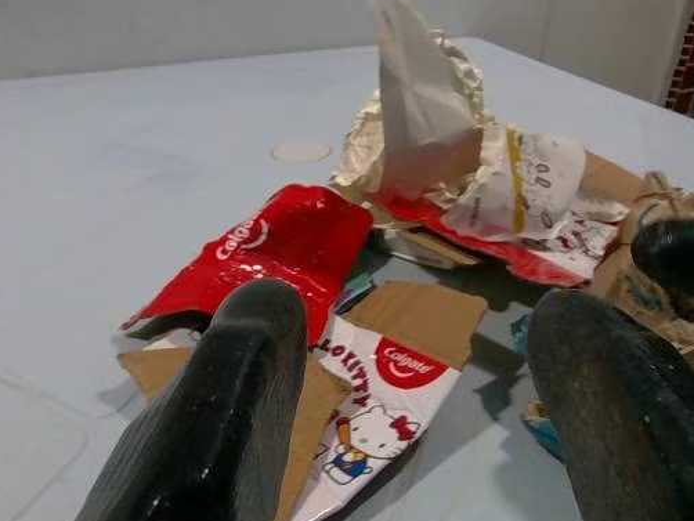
Estimate how far from the lens the spot at (586, 488) is. Answer in mm. Digits only. 80
Estimate how far from the lens the spot at (586, 304) is. Answer in mm. Digits only. 93
Estimate how far from the lens the spot at (459, 248) is. Answer in mm. Digits only. 268
Estimate how far from the lens the spot at (129, 154) is. Answer in mm. Digits only. 463
Estimate how far from the lens the spot at (393, 163) is. Answer in mm. Digits only. 267
Estimate how far from the lens the spot at (653, 151) is. Answer in mm. Digits only. 453
Can you tell if the spot at (78, 219) is more than 500 millimetres away from the camera? no
Can you measure the spot at (459, 248) to the spot at (393, 163)? Answer in mm. Digits only. 52
